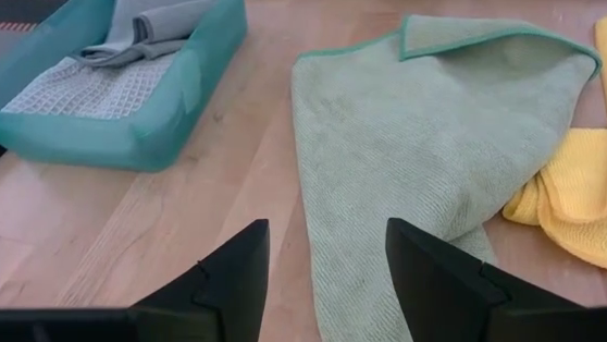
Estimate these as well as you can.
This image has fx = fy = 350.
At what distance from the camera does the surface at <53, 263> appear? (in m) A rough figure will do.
The surface at <53, 263> has a depth from the camera of 0.25 m.

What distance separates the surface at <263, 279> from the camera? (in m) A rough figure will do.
In camera coordinates, the surface at <263, 279> has a depth of 0.09 m.

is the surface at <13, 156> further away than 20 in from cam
nope

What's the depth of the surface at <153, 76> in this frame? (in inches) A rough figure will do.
Looking through the camera, the surface at <153, 76> is about 13 in away.

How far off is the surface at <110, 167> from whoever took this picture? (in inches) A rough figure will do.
The distance from the camera to the surface at <110, 167> is 12 in.

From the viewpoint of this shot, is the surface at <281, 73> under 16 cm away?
nope

